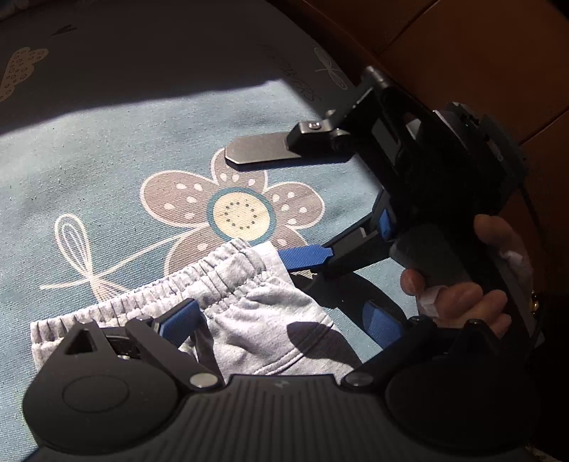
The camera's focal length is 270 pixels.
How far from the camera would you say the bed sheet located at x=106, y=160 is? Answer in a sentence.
The bed sheet located at x=106, y=160 sits 19 cm from the camera.
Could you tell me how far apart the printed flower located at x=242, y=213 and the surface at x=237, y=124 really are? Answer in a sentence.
As the crow flies, the printed flower located at x=242, y=213 to the surface at x=237, y=124 is 11 cm.
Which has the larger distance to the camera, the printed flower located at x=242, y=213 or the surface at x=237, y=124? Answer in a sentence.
Comparing how far the printed flower located at x=242, y=213 and the surface at x=237, y=124 are from the camera, the farther is the surface at x=237, y=124.
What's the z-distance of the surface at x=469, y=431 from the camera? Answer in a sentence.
In this image, the depth of the surface at x=469, y=431 is roughly 3 cm.
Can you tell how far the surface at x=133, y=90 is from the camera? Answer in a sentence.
The surface at x=133, y=90 lies at roughly 22 cm from the camera.
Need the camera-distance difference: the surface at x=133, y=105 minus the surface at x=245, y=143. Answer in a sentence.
The surface at x=133, y=105 is farther from the camera than the surface at x=245, y=143 by 10 cm.
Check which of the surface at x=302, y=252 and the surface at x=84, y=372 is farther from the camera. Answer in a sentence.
Of the two, the surface at x=302, y=252 and the surface at x=84, y=372, the farther is the surface at x=302, y=252.
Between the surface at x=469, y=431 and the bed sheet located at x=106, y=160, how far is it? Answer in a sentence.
The bed sheet located at x=106, y=160 and the surface at x=469, y=431 sit about 27 cm from each other.
